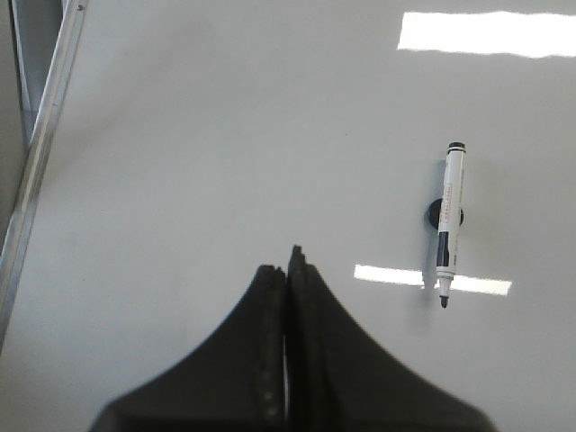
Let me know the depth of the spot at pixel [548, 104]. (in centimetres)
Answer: 40.0 centimetres
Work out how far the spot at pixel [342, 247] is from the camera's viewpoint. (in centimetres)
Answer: 37.9 centimetres
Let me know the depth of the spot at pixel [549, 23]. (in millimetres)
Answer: 420 millimetres
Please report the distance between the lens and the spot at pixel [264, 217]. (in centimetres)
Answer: 39.0 centimetres
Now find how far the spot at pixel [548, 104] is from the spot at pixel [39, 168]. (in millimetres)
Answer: 470 millimetres
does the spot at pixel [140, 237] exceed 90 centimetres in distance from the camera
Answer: no
